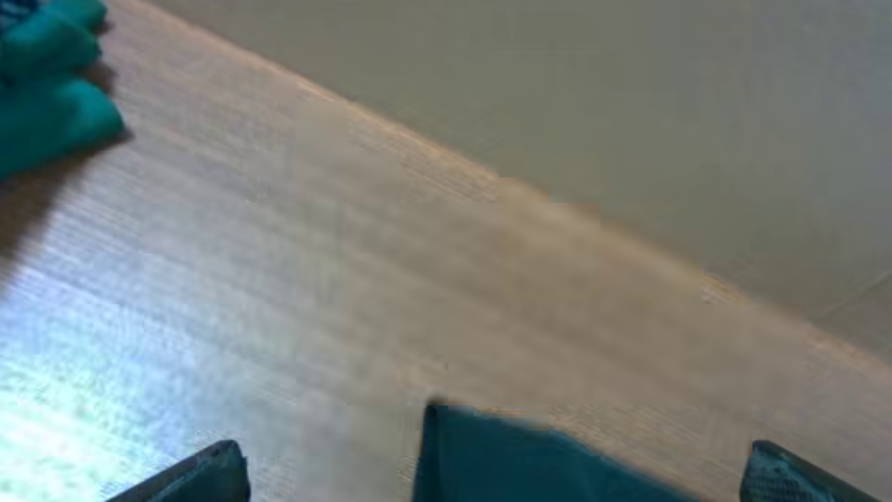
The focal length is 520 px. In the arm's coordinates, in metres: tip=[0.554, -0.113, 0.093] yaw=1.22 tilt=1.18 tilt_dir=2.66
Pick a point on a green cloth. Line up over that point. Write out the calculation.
Green cloth: at (49, 79)
Where the gripper would land: below the image
Offset right in the image ≈ -0.187 m
Offset up in the image ≈ 0.181 m
Image right, in the arm's axes = (cos(yaw), sin(yaw)) = (cos(1.22), sin(1.22)) = (0.344, 0.939)
Image up, in the arm's axes = (-sin(yaw), cos(yaw)) = (-0.939, 0.344)
Move = offset right * image right + offset up * image up = -0.187 * (0.344, 0.939) + 0.181 * (-0.939, 0.344) = (-0.234, -0.113) m
New position = tip + move = (0.554, -0.113) + (-0.234, -0.113) = (0.320, -0.226) m
Length of the move = sqrt((-0.234)^2 + (-0.113)^2) = 0.260 m
Lined up before the move (within 0.02 m)? 0.260 >= 0.02, so no
